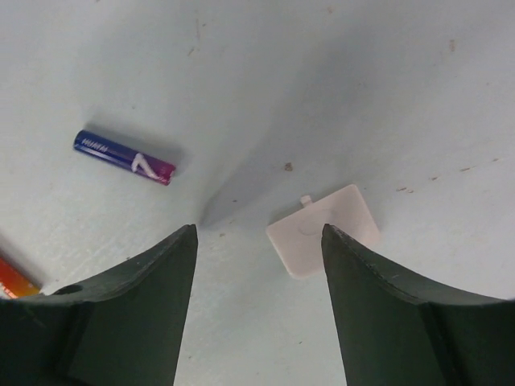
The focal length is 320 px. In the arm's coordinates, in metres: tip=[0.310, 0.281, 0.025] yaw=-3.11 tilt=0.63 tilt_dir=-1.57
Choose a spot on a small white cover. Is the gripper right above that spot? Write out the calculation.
Small white cover: pixel (323, 210)
Spot straight below the gripper: (258, 224)
Offset right in the image ≈ 0.032 m
Offset up in the image ≈ 0.007 m
Image right, in the arm's axes = (cos(yaw), sin(yaw)) = (cos(-3.11), sin(-3.11)) = (-1.000, -0.032)
Image up, in the arm's axes = (-sin(yaw), cos(yaw)) = (0.032, -1.000)
Move = offset right × image right + offset up × image up = 0.032 × (-1.000, -0.032) + 0.007 × (0.032, -1.000) = (-0.032, -0.008) m
Target = tip + move = (0.310, 0.281) + (-0.032, -0.008) = (0.278, 0.273) m
Length of the move = √((-0.032)² + (-0.008)²) = 0.033 m
Lined up (within 0.02 m)? 0.033 ≥ 0.02, so no
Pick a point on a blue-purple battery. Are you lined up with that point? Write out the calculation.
Blue-purple battery: pixel (125, 158)
Spot straight below the gripper: (258, 224)
Offset right in the image ≈ -0.058 m
Offset up in the image ≈ 0.036 m
Image right, in the arm's axes = (cos(yaw), sin(yaw)) = (cos(-3.11), sin(-3.11)) = (-1.000, -0.032)
Image up, in the arm's axes = (-sin(yaw), cos(yaw)) = (0.032, -1.000)
Move = offset right × image right + offset up × image up = -0.058 × (-1.000, -0.032) + 0.036 × (0.032, -1.000) = (0.059, -0.034) m
Target = tip + move = (0.310, 0.281) + (0.059, -0.034) = (0.369, 0.247) m
Length of the move = √(0.059² + (-0.034)²) = 0.068 m
Lined up (within 0.02 m)? 0.068 ≥ 0.02, so no
